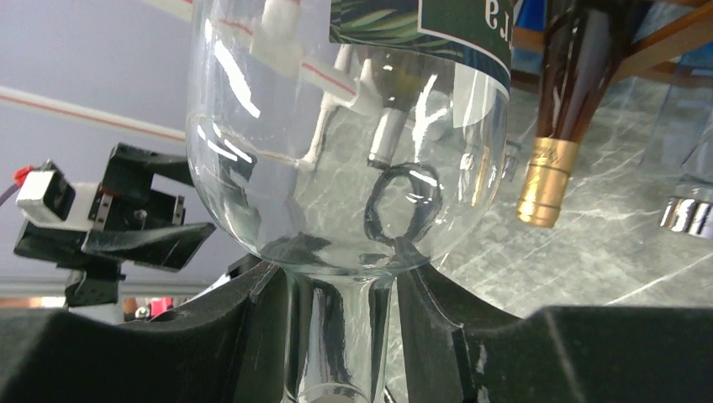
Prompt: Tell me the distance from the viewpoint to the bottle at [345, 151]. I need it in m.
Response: 0.084

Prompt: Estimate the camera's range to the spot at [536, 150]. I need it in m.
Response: 0.259

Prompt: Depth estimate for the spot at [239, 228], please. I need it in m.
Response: 0.097

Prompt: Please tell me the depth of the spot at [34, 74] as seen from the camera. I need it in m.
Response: 0.587

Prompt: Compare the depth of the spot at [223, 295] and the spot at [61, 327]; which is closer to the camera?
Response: spot at [61, 327]

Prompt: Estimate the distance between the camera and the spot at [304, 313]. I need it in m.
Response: 0.111

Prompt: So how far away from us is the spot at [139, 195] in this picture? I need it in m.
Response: 0.432

